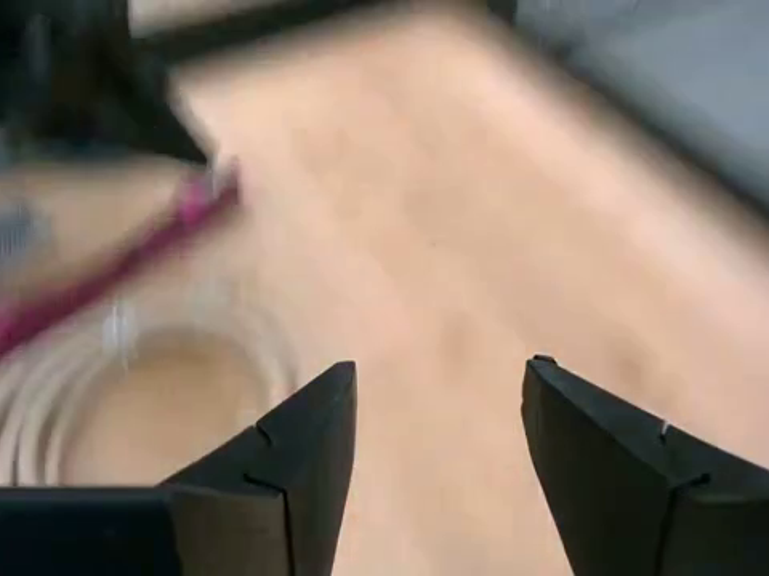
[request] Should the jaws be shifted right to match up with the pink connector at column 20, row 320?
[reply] nope
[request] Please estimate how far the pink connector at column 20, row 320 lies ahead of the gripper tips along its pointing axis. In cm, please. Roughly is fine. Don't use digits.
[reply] fifteen centimetres
